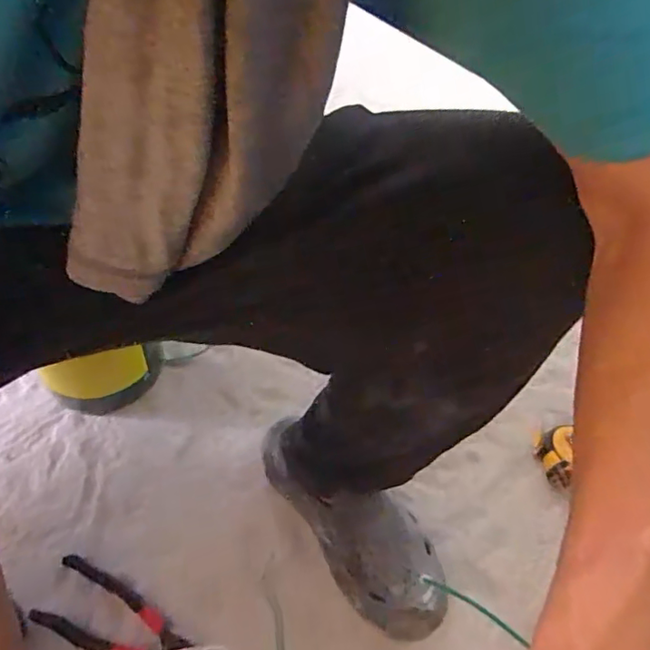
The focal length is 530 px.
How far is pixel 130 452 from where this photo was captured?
683 mm

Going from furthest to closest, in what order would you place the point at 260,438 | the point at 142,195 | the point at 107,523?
the point at 260,438 → the point at 107,523 → the point at 142,195

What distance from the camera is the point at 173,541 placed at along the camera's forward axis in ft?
2.030

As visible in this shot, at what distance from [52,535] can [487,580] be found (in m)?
0.515

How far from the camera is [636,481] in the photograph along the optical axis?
0.217 metres

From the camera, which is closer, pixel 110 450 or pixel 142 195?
pixel 142 195

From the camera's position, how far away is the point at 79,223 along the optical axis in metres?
0.254

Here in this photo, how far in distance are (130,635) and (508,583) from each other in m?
0.436

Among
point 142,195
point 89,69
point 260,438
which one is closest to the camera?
point 89,69

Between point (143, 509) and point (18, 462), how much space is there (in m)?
0.173

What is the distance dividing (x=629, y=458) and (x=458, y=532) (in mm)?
507

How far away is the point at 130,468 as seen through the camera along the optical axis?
66.9cm

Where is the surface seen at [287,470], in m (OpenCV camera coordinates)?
(-0.045, 0.168, 0.616)

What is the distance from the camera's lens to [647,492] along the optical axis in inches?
8.42

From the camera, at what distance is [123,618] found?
556 millimetres

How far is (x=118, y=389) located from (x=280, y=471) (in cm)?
24.9

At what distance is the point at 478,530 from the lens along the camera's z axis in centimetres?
68.8

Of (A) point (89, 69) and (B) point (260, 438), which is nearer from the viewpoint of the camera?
(A) point (89, 69)

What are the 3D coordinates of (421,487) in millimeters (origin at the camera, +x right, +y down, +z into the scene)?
(123, 211, 700)

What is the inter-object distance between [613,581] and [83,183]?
28.0 centimetres

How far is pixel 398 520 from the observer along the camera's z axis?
1.977ft

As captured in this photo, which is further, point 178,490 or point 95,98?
point 178,490

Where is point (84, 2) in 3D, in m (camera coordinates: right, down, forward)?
(-0.092, -0.123, 0.193)
